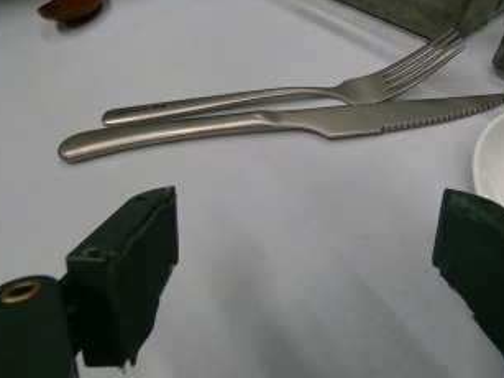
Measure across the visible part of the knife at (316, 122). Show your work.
True span ≈ 21.8 cm
Opposite edges: (61, 146), (492, 107)
Span in the image = √((492 - 61)² + (146 - 107)²) = 433 px
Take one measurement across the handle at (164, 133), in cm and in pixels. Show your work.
True span ≈ 11.1 cm
Opposite edges: (58, 150), (272, 117)
Span in the image = √((272 - 58)² + (150 - 117)²) = 217 px
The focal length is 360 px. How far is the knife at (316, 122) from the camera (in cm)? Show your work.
Depth = focal length · true span / span in the image = 360 · 21.8 / 433 = 18.1 cm
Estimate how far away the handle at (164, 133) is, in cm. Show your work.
Depth = focal length · true span / span in the image = 360 · 11.1 / 217 = 18.4 cm
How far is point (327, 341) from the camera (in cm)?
11.6
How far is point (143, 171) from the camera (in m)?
0.173
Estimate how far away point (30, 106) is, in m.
0.219
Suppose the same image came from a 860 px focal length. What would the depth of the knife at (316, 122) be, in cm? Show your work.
Depth = focal length · true span / span in the image = 860 · 21.8 / 433 = 43.3 cm
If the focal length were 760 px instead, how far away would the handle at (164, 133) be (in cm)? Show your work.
Depth = focal length · true span / span in the image = 760 · 11.1 / 217 = 38.9 cm
